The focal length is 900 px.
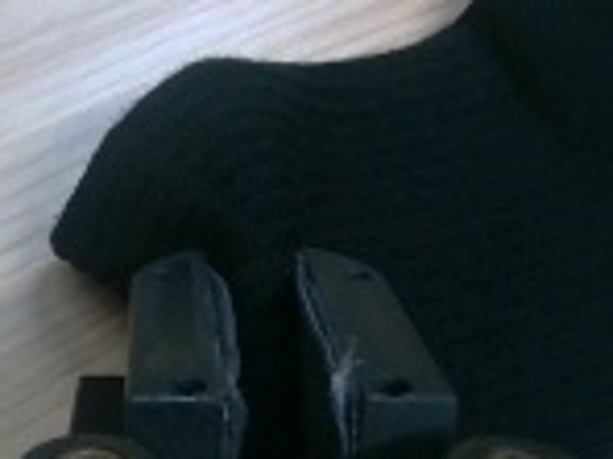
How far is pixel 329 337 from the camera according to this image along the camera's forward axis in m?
0.087

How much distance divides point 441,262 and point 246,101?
0.117 ft

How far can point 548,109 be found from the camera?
0.499 feet

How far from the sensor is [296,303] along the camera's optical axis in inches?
3.79

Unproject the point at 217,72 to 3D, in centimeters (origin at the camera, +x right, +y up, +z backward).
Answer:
(-1.1, 1.9, -11.3)

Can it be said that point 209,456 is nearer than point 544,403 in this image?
Yes

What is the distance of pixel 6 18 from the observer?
0.131 metres

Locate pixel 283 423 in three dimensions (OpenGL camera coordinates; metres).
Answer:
(-0.002, -0.020, -0.092)

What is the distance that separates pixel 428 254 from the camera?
4.92 inches

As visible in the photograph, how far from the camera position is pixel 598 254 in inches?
5.53

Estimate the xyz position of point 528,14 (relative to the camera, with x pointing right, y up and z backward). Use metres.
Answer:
(0.036, 0.035, -0.158)

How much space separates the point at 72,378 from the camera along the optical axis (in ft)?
0.377

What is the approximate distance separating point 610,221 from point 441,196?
0.031 meters

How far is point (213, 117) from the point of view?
4.15 inches

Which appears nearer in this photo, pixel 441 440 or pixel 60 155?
pixel 441 440

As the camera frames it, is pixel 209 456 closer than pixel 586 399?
Yes

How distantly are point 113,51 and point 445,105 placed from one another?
5.0 centimetres

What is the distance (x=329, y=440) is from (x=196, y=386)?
13 millimetres

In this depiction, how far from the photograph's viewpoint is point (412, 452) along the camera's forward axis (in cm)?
7.7

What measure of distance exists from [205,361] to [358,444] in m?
0.015

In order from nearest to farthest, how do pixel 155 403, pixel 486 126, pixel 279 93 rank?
pixel 155 403
pixel 279 93
pixel 486 126

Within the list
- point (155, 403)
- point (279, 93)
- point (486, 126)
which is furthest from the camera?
point (486, 126)
